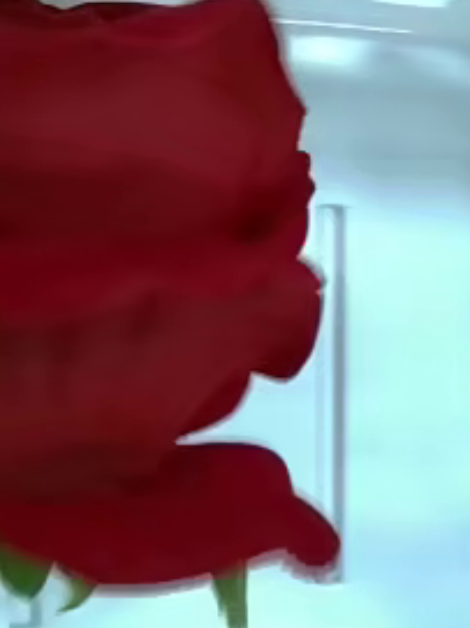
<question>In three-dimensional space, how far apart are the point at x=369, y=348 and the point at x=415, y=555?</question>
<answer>Close to 46 millimeters.</answer>
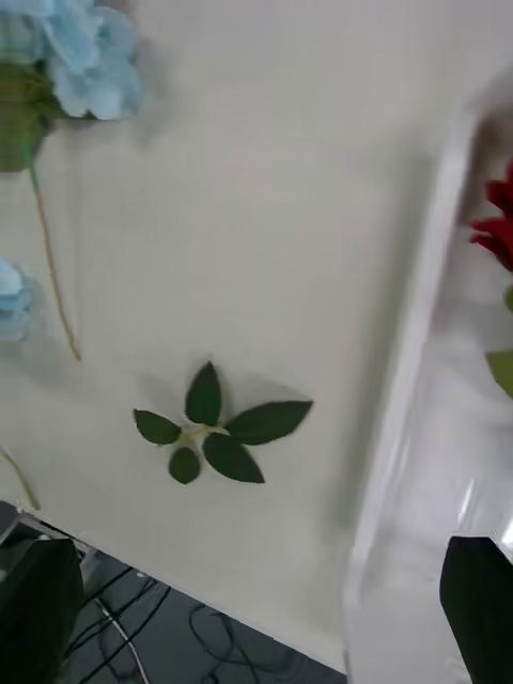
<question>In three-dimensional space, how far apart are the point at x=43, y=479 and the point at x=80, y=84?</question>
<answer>Close to 396 millimeters.</answer>
